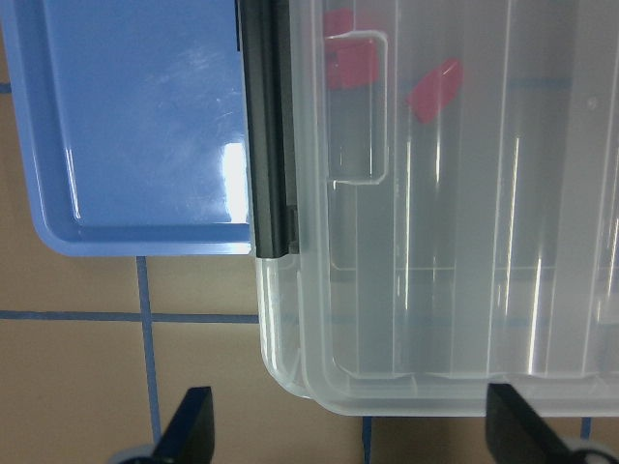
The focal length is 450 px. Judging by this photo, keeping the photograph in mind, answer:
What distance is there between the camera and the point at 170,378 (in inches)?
19.64

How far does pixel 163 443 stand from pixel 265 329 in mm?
181

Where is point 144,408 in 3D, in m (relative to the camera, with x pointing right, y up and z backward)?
(-0.190, -0.199, -0.509)

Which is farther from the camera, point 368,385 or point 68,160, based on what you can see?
point 68,160

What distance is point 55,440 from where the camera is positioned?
0.525m

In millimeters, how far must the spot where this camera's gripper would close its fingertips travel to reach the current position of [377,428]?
383

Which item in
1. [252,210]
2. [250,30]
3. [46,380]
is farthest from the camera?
[46,380]

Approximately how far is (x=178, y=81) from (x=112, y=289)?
22.7cm

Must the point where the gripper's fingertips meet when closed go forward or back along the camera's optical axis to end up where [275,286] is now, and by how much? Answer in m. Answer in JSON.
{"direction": "forward", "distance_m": 0.126}

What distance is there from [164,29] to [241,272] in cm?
24.2

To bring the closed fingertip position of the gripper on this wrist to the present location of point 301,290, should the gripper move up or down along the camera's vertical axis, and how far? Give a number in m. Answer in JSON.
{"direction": "up", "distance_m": 0.022}

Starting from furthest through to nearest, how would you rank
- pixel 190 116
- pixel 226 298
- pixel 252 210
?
pixel 226 298, pixel 190 116, pixel 252 210

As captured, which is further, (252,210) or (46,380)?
(46,380)

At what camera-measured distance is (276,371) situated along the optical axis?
298mm

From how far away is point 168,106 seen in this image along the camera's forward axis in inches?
16.86

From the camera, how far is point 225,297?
47.3 centimetres

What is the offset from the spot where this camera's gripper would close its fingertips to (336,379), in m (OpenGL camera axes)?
(0.004, -0.042, -0.146)

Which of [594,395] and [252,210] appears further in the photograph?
[594,395]

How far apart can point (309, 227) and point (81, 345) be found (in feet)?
1.173

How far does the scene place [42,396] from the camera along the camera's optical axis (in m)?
0.511

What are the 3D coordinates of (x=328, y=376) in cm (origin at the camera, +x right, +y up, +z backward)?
(1.1, -9.7, -30.5)

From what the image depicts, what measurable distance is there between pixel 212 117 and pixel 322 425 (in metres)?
0.353

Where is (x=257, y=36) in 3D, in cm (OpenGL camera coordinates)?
(-3.0, 10.8, -24.5)

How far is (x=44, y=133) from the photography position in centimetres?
42.5

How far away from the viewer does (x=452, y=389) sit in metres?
0.304

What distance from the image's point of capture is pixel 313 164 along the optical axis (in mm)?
264

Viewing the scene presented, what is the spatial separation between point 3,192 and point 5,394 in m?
0.237
